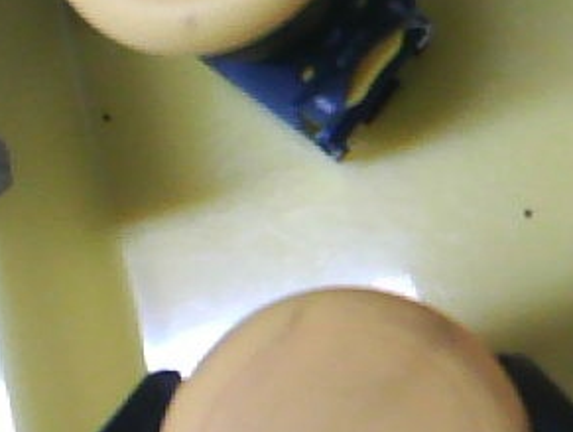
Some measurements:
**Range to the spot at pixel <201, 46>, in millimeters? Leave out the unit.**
116

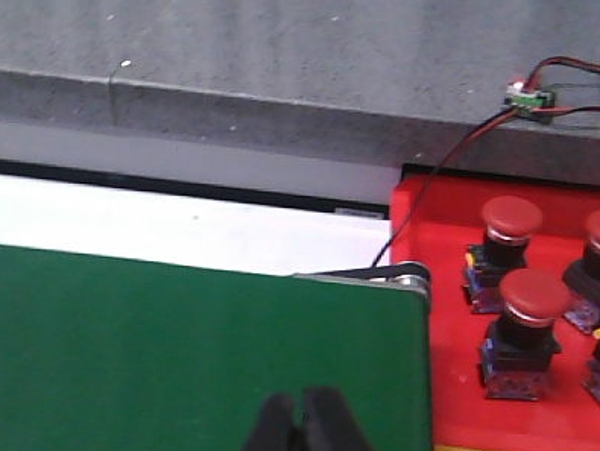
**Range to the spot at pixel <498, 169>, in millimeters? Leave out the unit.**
543

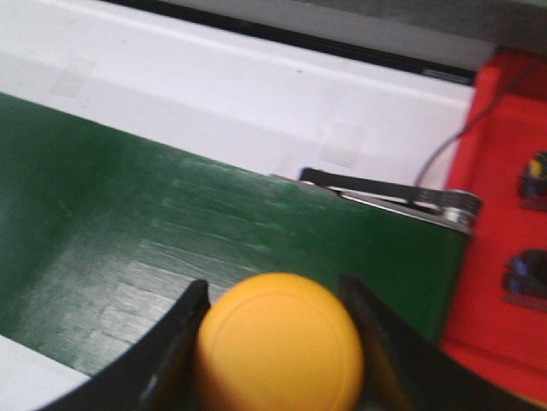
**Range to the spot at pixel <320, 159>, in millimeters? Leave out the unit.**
349

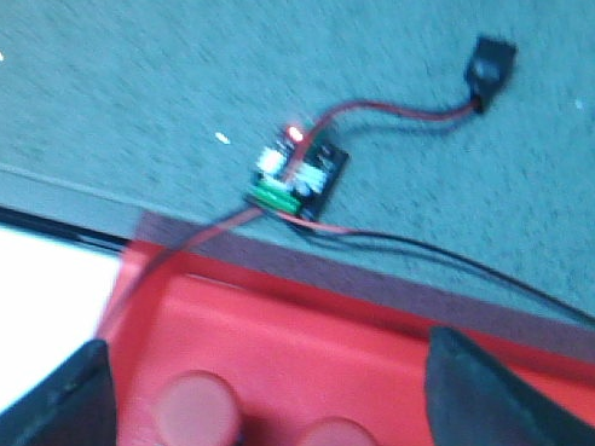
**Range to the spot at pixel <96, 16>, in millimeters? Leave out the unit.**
317

